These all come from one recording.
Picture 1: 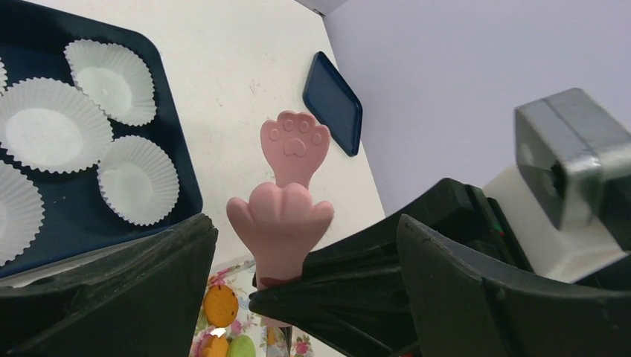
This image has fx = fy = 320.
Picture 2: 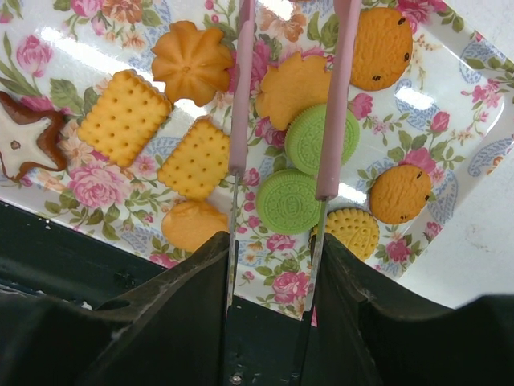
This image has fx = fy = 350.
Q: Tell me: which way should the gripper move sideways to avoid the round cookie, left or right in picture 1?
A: Right.
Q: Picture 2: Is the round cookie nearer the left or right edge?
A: Right.
